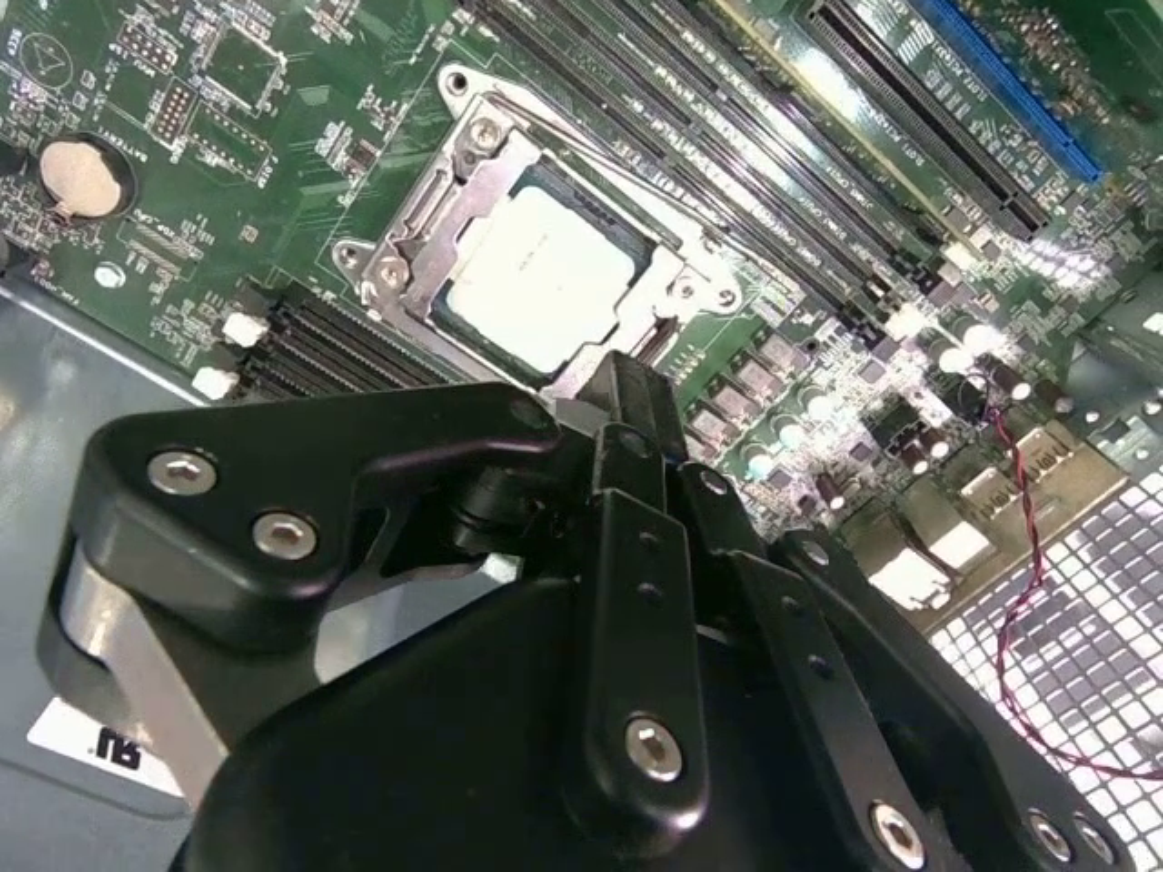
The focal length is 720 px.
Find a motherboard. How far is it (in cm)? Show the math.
Location: (858, 217)
Edges: (73, 305), (1111, 305)
Apparent span = 1111 - 73 = 1038 px
Physical span ~ 31.5 cm
Depth = focal length * physical span / apparent span = 720 * 31.5 / 1038 = 21.8 cm
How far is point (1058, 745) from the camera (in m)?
0.184
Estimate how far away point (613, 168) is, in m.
0.194
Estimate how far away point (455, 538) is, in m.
0.107
